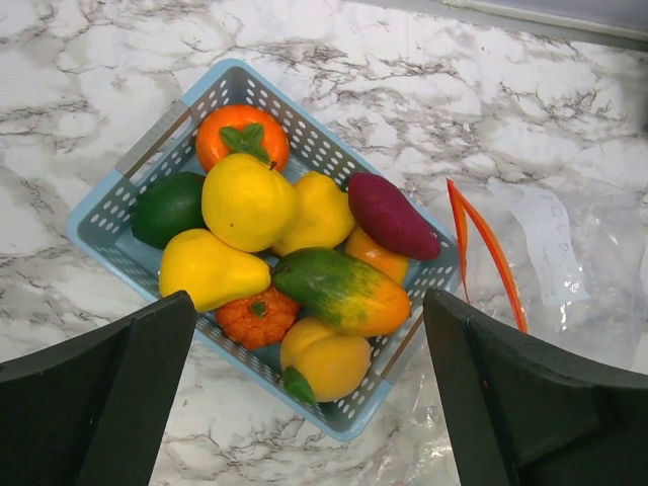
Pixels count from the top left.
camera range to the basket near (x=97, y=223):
332 mm
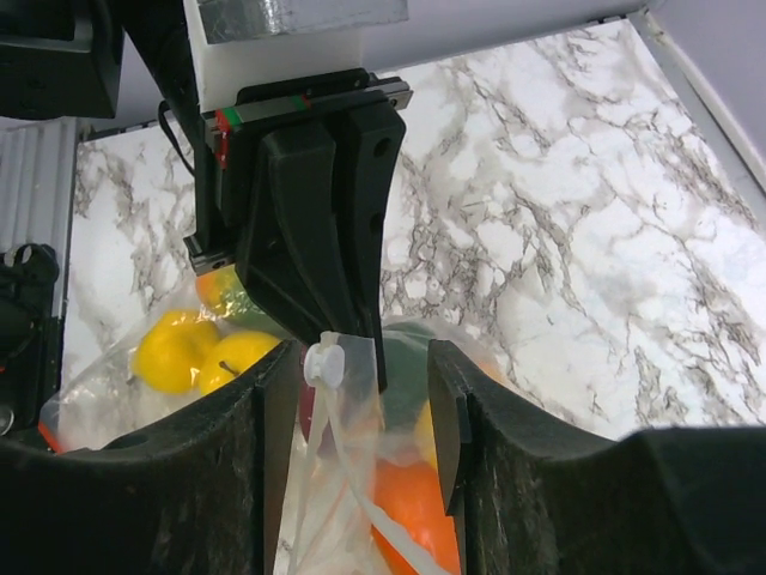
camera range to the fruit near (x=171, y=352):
383 mm
